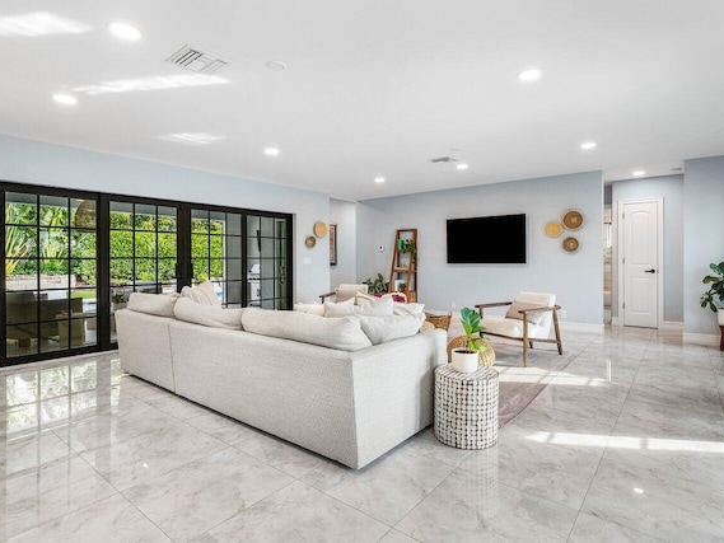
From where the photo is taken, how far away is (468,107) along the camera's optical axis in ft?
11.8

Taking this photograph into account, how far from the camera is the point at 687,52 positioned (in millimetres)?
2612

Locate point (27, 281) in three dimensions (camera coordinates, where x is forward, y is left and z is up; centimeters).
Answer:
(473, 377, -11)

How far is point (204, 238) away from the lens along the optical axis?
627 centimetres

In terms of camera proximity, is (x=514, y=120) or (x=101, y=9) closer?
(x=101, y=9)

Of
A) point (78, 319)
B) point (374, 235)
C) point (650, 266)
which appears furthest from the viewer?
point (374, 235)

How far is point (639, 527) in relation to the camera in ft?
5.61

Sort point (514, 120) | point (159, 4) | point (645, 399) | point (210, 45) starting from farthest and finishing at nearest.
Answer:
point (514, 120) → point (645, 399) → point (210, 45) → point (159, 4)

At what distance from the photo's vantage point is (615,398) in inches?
130

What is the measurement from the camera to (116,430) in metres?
2.81

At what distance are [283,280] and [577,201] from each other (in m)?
5.16

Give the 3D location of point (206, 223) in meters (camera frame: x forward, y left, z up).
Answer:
(6.31, 2.36, 0.74)

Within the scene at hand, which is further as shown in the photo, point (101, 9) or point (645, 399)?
point (645, 399)

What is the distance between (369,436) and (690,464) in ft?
5.90

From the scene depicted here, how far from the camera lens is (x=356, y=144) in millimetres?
4785

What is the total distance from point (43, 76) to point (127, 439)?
8.81 feet

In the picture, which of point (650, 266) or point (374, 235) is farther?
point (374, 235)

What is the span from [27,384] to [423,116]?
4.48 metres

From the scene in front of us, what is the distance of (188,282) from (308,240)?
7.83 feet

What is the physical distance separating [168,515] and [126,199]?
4.65 metres

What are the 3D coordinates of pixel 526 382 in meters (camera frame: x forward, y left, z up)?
(3.81, -1.55, -1.04)

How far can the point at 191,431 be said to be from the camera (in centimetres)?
278

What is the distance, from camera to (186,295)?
3981mm
